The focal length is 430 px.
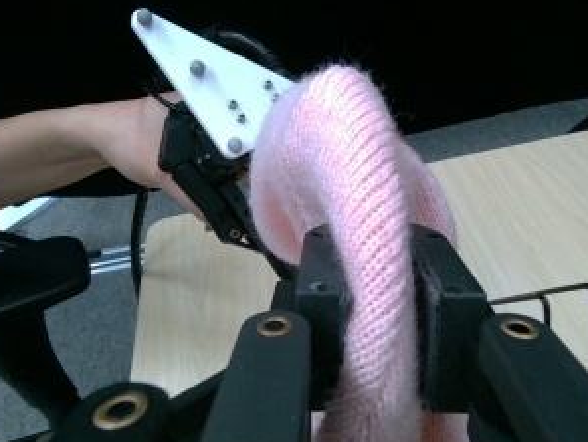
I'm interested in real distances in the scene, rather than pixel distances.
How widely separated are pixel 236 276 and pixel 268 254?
21.3 cm

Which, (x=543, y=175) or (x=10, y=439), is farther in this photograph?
(x=10, y=439)

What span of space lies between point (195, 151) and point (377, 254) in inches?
7.02

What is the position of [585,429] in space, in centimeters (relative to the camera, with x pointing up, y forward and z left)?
(-2.4, 4.7, -3.4)

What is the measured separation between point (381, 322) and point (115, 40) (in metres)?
1.033

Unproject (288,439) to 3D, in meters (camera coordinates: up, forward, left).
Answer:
(-0.025, 0.049, 0.001)

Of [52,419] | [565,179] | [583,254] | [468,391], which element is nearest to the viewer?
[468,391]

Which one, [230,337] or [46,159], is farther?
[230,337]

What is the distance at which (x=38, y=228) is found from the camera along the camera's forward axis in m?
1.552

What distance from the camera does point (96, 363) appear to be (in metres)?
1.191

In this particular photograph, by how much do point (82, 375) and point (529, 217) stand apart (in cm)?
116.7

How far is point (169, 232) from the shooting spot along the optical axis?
52.7 centimetres

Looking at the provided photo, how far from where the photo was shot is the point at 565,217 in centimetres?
45.3

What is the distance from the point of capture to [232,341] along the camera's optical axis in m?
0.417

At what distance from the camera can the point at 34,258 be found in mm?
477

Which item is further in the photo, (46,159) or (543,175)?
(543,175)

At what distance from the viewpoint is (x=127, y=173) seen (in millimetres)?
294

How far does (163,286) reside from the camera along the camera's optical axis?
1.558ft

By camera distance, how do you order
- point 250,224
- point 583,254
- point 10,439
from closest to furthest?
1. point 250,224
2. point 583,254
3. point 10,439

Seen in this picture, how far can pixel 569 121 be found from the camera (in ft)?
4.538

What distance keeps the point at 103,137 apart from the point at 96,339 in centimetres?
110.4

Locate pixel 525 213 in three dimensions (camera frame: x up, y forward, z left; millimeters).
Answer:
(9, 466, -262)
